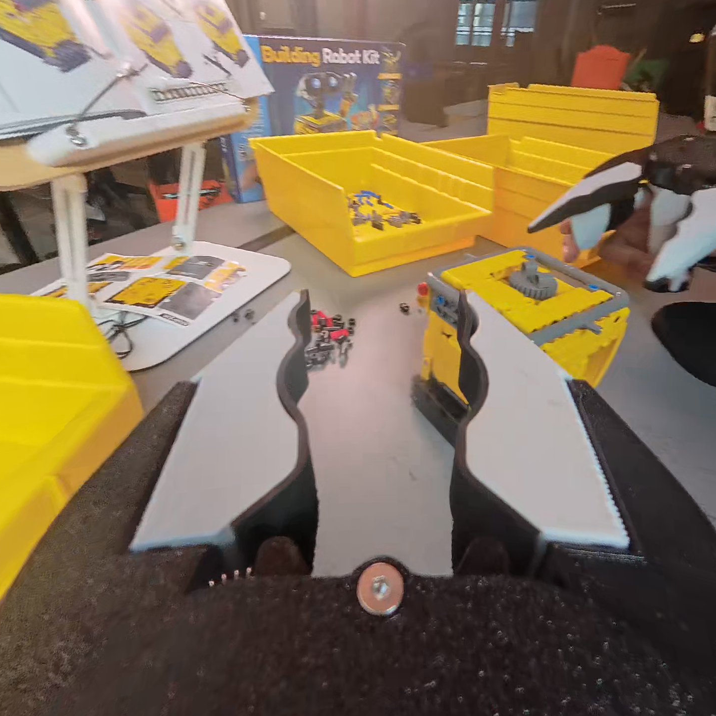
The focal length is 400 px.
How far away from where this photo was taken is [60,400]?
254 mm

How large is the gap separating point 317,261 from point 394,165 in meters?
0.25

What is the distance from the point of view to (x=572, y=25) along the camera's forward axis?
432.4cm

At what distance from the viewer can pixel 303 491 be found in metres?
0.07

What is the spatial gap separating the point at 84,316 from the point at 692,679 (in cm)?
26.2

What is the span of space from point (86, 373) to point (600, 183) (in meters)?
0.37

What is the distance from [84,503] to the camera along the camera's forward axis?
7.2 centimetres

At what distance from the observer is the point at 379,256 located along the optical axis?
17.21 inches

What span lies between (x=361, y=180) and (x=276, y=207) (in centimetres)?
17.5

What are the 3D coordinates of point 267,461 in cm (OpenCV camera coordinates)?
(-1.6, 1.9, 7.7)

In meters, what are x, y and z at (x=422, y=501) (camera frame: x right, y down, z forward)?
(0.039, 0.083, 0.238)

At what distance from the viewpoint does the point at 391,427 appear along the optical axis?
28.3cm

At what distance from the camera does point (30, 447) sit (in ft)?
0.90

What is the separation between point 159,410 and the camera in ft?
0.29

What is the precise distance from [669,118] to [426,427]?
1778mm

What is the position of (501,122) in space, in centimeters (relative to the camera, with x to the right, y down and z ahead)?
(27.7, -45.1, 72.0)

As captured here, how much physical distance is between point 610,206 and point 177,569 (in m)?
0.36

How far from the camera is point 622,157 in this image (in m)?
0.30
